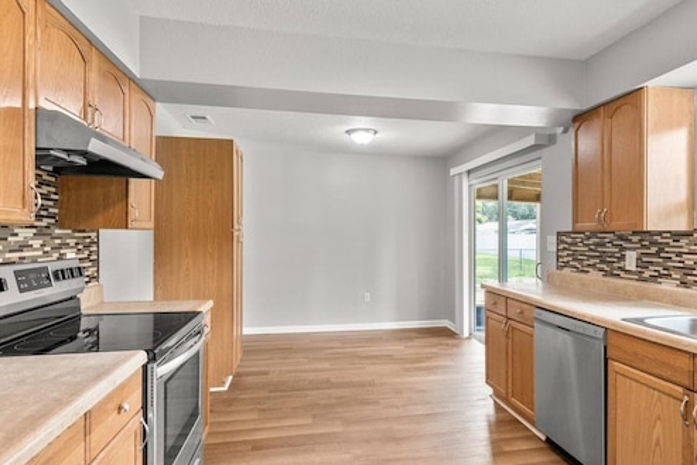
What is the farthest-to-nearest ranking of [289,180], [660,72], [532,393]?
[289,180]
[532,393]
[660,72]

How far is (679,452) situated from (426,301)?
174 inches

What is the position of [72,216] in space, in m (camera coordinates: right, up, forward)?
(-1.42, 0.08, 2.33)

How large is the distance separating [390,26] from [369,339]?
3721mm

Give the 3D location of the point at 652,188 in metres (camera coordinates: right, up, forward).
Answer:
(1.71, 0.25, 2.30)

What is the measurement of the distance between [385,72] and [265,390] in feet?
8.71

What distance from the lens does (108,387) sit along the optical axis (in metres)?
1.23

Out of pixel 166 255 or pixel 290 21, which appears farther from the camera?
pixel 166 255

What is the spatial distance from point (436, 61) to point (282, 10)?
3.21 ft

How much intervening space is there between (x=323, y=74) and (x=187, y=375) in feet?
5.95

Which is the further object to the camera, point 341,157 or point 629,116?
point 341,157

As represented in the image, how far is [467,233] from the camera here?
5544 mm

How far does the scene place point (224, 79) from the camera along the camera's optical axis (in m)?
2.55

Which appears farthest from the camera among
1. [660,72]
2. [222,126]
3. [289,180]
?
[289,180]

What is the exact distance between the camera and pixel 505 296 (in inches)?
118

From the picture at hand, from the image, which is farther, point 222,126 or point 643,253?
point 222,126

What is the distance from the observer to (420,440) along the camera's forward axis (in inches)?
105

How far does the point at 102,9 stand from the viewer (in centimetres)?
205

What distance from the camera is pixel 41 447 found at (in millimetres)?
927

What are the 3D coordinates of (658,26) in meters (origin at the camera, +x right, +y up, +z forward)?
(1.69, 1.12, 2.26)

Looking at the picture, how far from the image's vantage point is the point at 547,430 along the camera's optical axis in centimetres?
246

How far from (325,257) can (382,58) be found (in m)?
3.43

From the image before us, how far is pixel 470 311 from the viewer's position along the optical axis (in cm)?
550
